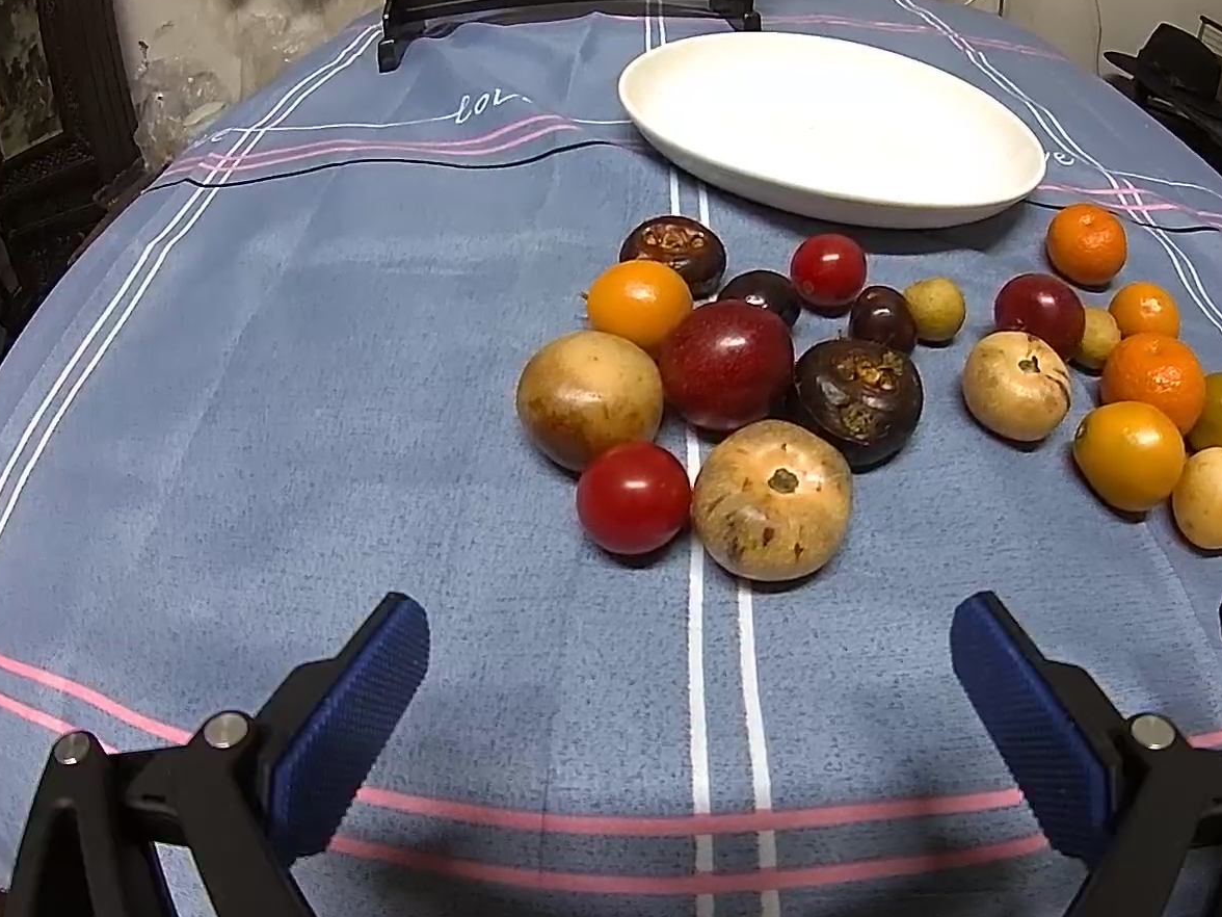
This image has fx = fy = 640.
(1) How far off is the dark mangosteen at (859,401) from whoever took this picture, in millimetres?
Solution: 191
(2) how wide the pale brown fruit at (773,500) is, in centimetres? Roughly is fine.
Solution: 4
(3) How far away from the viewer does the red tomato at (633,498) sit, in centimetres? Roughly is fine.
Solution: 16
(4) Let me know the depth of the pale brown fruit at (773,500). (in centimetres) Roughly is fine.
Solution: 16
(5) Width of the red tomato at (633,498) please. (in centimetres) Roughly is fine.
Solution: 3
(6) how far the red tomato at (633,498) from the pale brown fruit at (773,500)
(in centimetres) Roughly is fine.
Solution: 4
